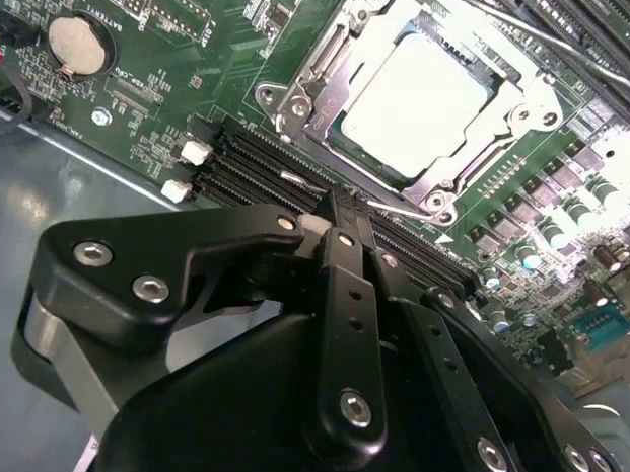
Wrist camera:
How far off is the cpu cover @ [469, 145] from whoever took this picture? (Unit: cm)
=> Somewhere near 15.6 centimeters.
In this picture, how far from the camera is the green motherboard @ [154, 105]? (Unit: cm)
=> 16.0 centimeters from the camera.
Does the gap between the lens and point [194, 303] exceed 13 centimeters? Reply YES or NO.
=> NO.
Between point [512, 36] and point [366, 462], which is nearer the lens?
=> That would be point [366, 462].
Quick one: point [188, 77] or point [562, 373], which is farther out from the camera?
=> Point [562, 373].
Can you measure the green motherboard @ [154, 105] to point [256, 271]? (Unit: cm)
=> About 9.6 centimeters.
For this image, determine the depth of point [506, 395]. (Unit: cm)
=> About 9.4 centimeters from the camera.
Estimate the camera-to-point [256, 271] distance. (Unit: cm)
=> Point [256, 271] sits about 10.5 centimeters away.
